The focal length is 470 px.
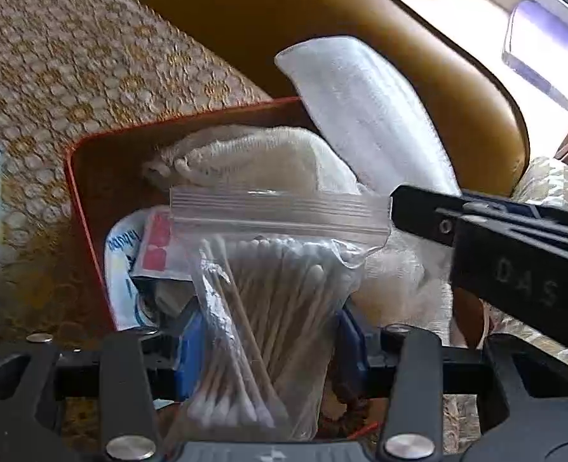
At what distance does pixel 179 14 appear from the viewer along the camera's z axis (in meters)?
0.626

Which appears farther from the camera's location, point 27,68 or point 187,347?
point 27,68

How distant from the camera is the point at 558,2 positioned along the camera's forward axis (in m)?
1.744

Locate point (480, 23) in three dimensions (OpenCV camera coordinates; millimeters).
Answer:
(814, -836, 1706)

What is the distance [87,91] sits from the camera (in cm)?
31.0

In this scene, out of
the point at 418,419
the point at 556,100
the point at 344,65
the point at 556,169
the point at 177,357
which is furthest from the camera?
the point at 556,100

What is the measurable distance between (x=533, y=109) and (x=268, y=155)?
1571mm

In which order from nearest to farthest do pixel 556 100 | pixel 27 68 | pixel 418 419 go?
pixel 418 419
pixel 27 68
pixel 556 100

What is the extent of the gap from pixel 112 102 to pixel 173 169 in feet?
0.365

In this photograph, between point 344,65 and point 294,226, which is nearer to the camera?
point 294,226

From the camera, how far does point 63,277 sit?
9.56 inches

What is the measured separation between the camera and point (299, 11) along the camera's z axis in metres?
0.545

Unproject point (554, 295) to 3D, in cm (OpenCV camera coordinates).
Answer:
(6.2, 1.6, 9.6)

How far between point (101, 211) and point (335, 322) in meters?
0.161

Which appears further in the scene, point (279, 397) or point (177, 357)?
point (279, 397)

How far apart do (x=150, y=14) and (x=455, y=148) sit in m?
0.393

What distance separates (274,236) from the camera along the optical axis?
15.0cm

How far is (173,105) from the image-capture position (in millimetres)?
325

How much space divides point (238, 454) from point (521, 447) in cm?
4.2

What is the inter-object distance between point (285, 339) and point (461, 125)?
0.496 m

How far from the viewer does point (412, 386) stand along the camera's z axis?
80 mm

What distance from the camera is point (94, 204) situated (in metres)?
0.243

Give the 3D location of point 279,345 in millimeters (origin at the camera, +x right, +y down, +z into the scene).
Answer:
(-1, 34, 138)
